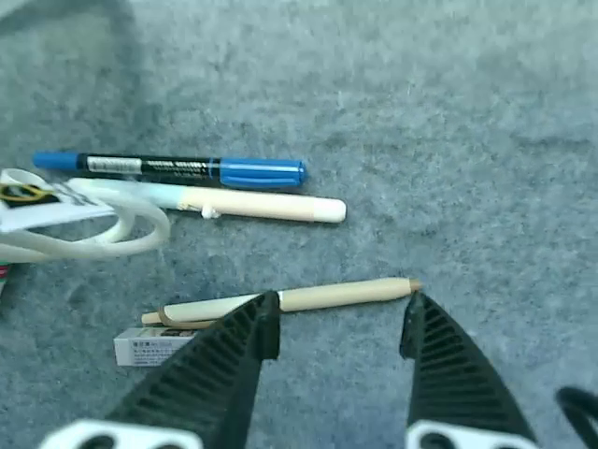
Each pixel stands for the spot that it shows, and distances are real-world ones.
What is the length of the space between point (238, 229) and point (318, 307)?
5.6 centimetres

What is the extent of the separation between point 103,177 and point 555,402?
253 mm

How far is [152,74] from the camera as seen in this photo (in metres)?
0.214

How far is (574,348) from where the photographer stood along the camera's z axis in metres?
0.203

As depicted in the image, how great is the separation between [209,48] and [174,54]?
0.019m

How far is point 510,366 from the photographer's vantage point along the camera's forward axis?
0.207 meters

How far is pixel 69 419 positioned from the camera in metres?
0.242

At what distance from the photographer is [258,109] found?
209 millimetres

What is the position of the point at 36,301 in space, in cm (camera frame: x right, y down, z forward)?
(-15.2, 4.2, 23.4)

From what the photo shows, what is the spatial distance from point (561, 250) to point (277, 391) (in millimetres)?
157

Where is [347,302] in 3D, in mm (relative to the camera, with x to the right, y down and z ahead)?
(18, 38, 209)

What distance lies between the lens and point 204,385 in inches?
3.49

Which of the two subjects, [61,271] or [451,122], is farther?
[61,271]

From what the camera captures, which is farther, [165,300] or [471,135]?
[165,300]

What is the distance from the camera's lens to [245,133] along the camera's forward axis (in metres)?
0.211

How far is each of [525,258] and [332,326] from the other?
99 millimetres

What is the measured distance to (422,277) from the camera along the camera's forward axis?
8.15 inches

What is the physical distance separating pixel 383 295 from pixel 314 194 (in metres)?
0.060

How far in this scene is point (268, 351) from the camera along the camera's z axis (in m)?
0.118

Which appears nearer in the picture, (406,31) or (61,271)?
(406,31)

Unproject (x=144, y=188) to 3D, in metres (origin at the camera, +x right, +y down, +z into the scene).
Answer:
(-0.083, -0.018, 0.211)

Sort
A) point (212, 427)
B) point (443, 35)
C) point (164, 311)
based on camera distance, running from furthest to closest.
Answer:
point (164, 311) → point (443, 35) → point (212, 427)

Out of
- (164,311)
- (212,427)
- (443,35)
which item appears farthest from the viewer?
(164,311)
